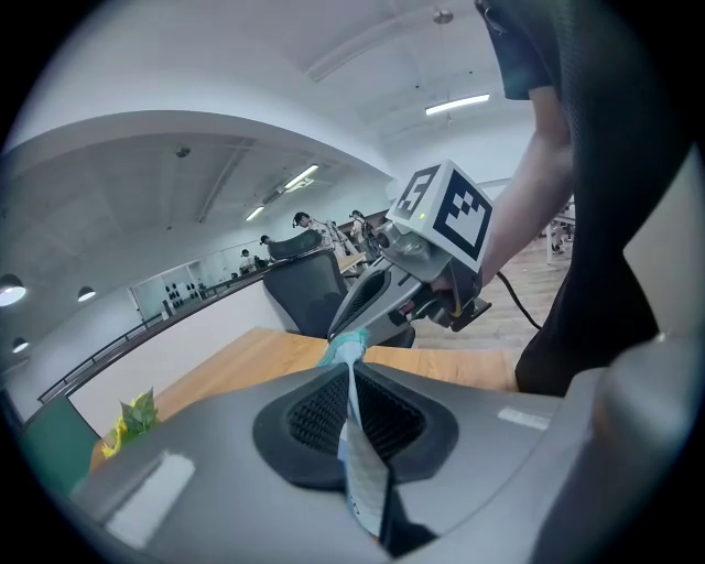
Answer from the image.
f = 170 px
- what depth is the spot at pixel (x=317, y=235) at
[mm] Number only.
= 1039
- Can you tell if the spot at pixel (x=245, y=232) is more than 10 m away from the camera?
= no
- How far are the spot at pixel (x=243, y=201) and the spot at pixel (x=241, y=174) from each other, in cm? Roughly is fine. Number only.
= 149
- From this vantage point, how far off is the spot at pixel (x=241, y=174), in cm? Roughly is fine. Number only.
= 302
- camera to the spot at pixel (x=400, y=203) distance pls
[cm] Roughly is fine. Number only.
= 15
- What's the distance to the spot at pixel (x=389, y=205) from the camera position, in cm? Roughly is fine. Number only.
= 398
